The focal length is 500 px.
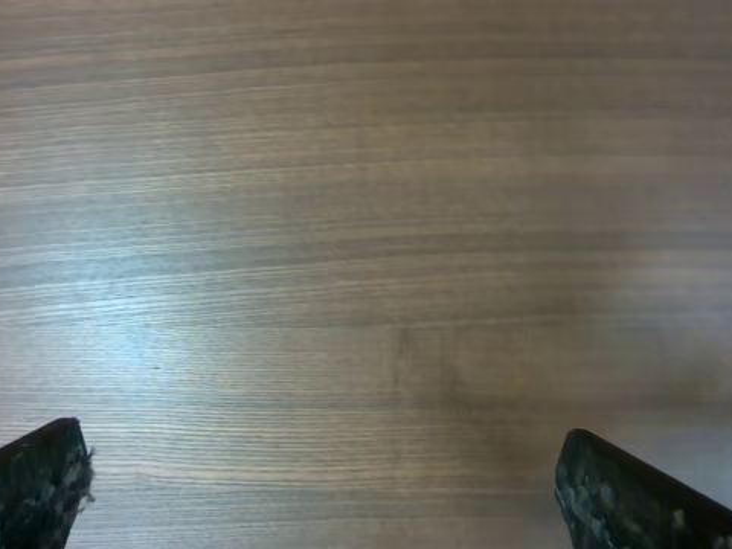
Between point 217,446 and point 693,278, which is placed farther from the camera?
point 693,278

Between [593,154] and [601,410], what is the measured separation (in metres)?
0.170

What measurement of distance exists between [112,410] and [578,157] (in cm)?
35.2

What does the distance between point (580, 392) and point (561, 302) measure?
2.28 inches

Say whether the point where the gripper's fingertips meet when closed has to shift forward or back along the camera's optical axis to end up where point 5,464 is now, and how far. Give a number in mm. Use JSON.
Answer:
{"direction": "back", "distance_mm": 26}

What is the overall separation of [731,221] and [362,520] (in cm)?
31.1

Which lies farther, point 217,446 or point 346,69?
point 346,69

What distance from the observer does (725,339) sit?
1.096ft

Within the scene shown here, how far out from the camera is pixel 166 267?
0.320 metres

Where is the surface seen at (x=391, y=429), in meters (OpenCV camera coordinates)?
(0.015, 0.098, 0.314)

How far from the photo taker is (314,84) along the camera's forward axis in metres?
0.343

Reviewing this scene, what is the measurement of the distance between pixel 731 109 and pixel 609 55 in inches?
3.53

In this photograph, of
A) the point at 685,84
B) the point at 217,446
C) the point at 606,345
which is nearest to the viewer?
the point at 217,446

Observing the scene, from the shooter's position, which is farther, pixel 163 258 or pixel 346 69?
pixel 346 69

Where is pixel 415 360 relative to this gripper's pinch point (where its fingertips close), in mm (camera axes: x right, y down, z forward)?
(39, 21, 226)

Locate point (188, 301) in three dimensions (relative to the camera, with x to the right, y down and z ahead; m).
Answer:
(-0.117, 0.018, 0.318)

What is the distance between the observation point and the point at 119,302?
315 mm

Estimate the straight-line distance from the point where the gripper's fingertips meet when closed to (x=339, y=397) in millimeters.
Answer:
225

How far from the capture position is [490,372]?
12.71 inches

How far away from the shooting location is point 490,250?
33.4 centimetres

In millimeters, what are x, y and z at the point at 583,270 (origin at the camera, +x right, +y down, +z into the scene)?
(142, -2, 335)

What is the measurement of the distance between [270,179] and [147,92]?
110 mm

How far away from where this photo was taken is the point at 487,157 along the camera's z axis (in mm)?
342

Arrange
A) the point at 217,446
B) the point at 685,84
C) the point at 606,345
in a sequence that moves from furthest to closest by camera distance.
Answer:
the point at 685,84, the point at 606,345, the point at 217,446

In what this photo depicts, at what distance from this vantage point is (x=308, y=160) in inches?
13.21

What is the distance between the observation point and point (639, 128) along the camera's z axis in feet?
1.152

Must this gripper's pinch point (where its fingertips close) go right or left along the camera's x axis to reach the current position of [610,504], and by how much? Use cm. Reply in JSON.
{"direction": "right", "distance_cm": 4.7}
